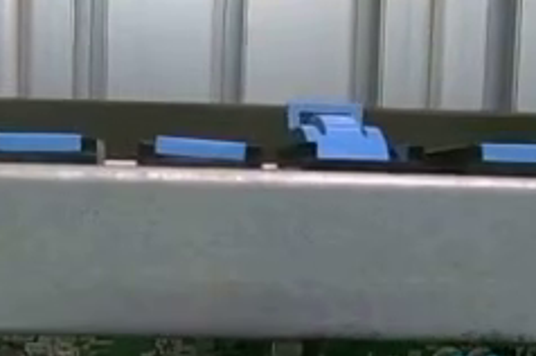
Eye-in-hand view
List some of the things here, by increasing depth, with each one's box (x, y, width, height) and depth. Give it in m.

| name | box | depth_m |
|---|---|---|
| blue plastic clip | [153, 135, 97, 27] | 0.109 |
| blue plastic clip | [288, 101, 104, 61] | 0.120 |

